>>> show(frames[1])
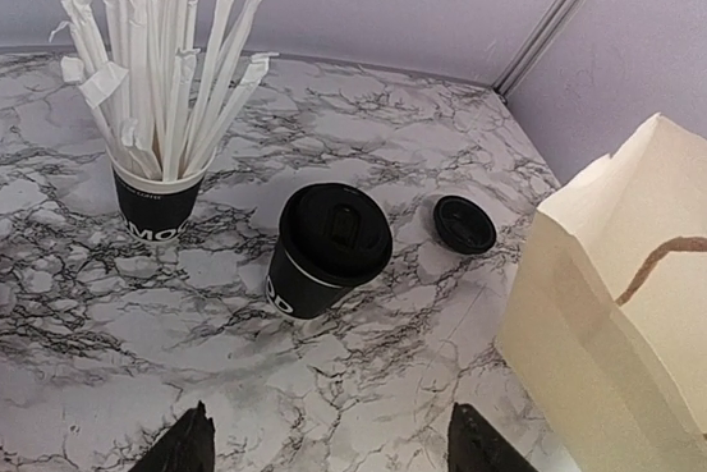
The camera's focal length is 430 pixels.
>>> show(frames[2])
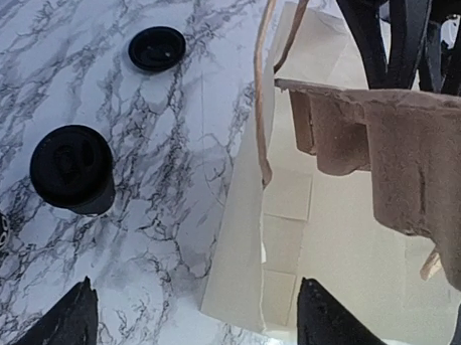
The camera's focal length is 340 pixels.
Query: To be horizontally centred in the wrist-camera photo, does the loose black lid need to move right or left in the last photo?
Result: Right
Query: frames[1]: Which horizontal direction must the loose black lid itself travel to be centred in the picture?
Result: Left
